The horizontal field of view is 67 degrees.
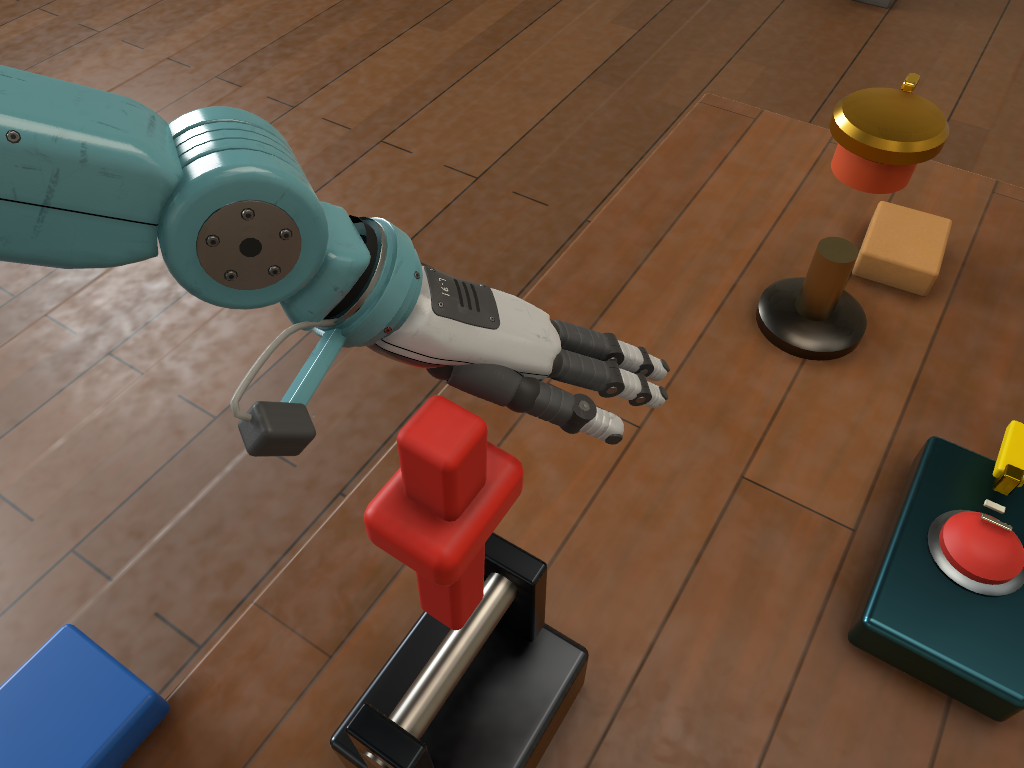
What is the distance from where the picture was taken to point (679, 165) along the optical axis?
53.85 inches

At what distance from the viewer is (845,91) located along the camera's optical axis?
295.2 cm

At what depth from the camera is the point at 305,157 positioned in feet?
8.946

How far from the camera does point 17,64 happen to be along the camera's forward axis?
316.0cm

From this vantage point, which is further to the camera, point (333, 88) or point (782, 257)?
point (333, 88)

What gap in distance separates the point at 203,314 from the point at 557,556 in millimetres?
1694

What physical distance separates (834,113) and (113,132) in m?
0.818

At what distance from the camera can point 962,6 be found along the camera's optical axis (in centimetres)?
337.0

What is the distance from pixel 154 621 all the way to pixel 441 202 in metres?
1.519

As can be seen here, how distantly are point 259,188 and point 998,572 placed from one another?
2.658 ft

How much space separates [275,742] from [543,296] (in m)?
0.687

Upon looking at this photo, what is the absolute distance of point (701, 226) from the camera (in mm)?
1262

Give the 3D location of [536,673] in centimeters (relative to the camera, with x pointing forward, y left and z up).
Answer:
(72.2, -2.3, -26.9)

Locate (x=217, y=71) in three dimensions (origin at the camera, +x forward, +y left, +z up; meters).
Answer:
(3.105, 1.178, 1.250)

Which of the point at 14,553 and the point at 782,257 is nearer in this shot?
the point at 782,257

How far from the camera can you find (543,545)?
0.904 m

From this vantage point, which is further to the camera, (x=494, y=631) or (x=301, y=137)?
(x=301, y=137)

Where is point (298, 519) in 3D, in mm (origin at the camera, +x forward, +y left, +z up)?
(1815, 499, -317)

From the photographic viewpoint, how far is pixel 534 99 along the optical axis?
2945 mm

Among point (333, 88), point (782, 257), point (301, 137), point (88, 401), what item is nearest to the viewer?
point (782, 257)

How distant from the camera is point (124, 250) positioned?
29.6 cm

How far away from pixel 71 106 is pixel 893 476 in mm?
949

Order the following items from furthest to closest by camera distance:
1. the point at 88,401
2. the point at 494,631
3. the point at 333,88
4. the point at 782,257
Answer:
the point at 333,88
the point at 88,401
the point at 782,257
the point at 494,631
